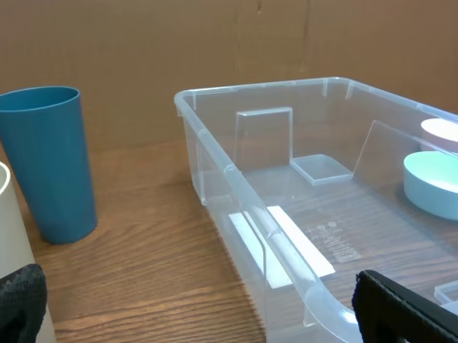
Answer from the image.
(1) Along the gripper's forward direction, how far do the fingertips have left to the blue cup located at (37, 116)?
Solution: 21.2 centimeters
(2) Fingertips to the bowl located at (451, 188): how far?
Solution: 36.8 centimeters
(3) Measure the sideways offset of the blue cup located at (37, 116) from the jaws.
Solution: Left: 15.4 centimeters
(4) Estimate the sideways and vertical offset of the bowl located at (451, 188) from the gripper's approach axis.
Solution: Right: 27.3 centimeters, down: 9.7 centimeters
